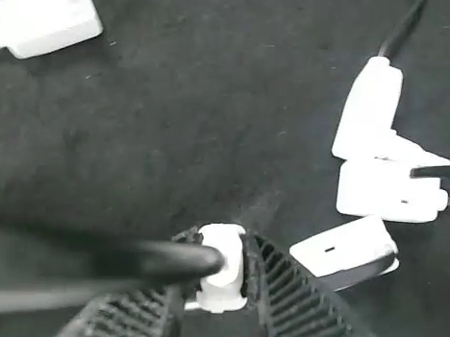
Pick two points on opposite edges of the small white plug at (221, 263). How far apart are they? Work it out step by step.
Actual span ≈ 2.8 cm
Opposite edges: (221, 224), (221, 312)
Span in the image = 312 - 224 = 88 px
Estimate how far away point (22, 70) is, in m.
0.25
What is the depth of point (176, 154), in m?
0.25
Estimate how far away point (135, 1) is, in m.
0.26
